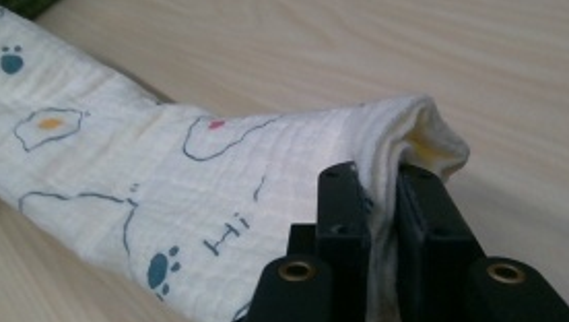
Which object, the point at (147,279) or the point at (275,15), has more distance to the camera? the point at (275,15)
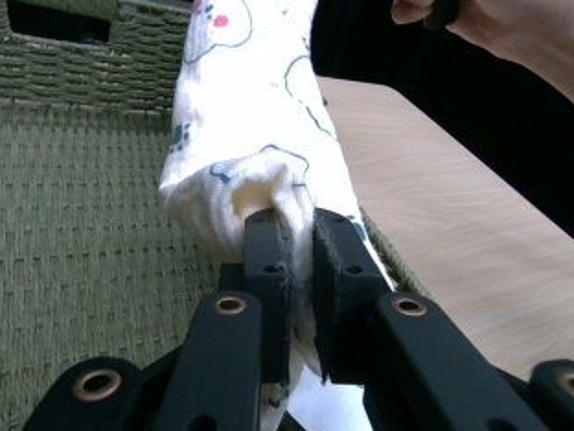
Which object, the point at (396,59) or the point at (135,168), has more distance to the camera? the point at (396,59)
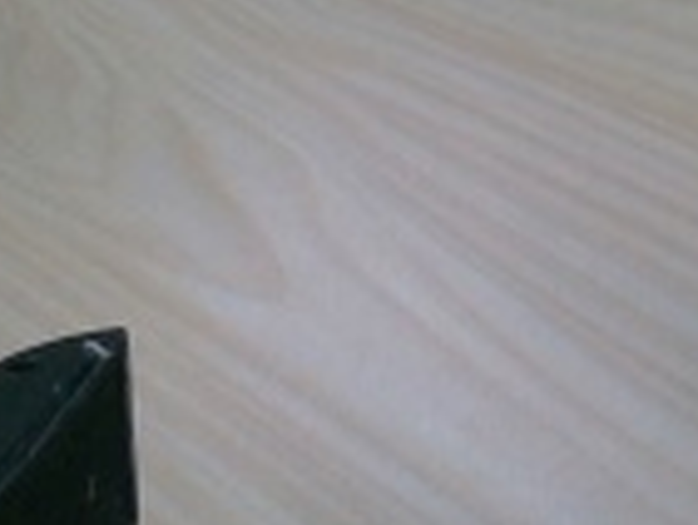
Which object, the point at (561,61) or the point at (433,349), has more distance to the camera? the point at (561,61)
